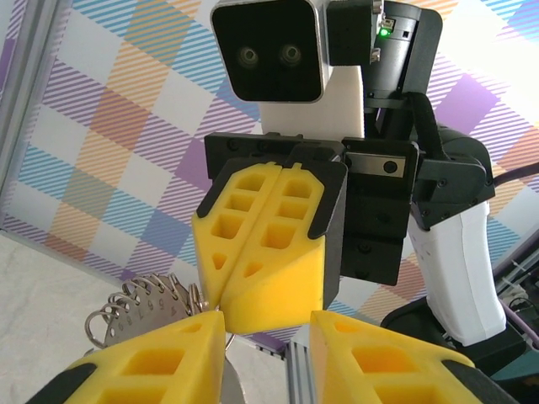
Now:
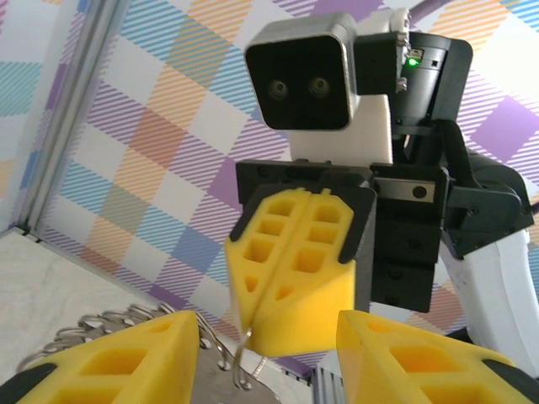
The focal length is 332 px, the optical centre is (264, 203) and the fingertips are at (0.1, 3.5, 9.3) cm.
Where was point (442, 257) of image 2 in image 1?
[409, 230]
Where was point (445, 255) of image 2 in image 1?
[413, 227]
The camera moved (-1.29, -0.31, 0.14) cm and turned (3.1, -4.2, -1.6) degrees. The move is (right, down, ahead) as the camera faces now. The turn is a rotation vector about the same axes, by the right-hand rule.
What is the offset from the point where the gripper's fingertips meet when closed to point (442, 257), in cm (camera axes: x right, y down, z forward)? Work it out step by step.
In image 1: (409, 230)
Lens distortion: small
Without the rotation = (409, 230) rotated by (-3.1, 4.2, 1.6) degrees = (439, 254)
Parallax in x = 439 − 442 = -3 px, too small to triangulate
Estimated depth ≈ 28.1 cm
Right of the camera = (x − centre x) × depth / focal length = (442 − 264) × 28.1 / 332 = 15.1 cm
Down from the camera = (y − centre y) × depth / focal length = (257 − 203) × 28.1 / 332 = 4.6 cm
Offset = (right, down, depth) − fingertips = (15.1, 4.6, 28.1) − (0.1, 3.5, 9.3) = (15.0, 1.1, 18.8) cm
Between the fingers? no
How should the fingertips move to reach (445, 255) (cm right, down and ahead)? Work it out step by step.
In image 1: (413, 227)
Lens distortion: too large to triangulate
Estimated depth ≈ 27.2 cm
Right of the camera ≈ 15.0 cm
Down from the camera ≈ 4.3 cm
Offset = (right, down, depth) − fingertips = (15.0, 4.3, 27.2) − (0.1, 3.5, 9.3) = (14.9, 0.8, 17.9) cm
Between the fingers? no
